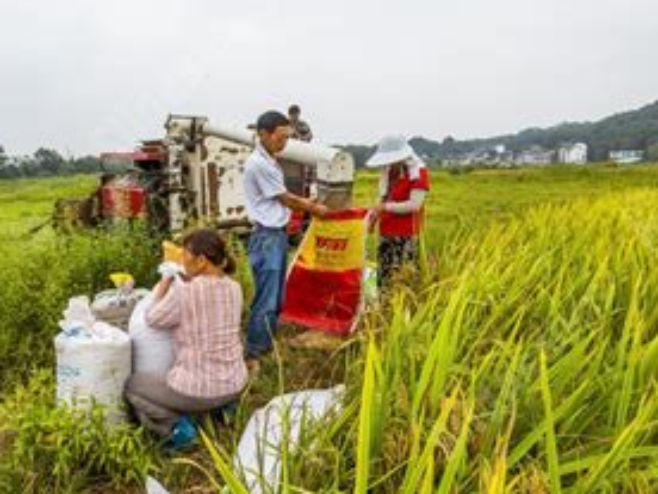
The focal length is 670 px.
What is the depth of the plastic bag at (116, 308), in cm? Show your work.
Edge pixels: (95, 294), (148, 294)
Physical size ≈ 27.7 cm
Apparent size = 148 − 95 = 53 px
Depth = focal length × physical size ÷ apparent size = 670 × 27.7 ÷ 53 = 350.2 cm
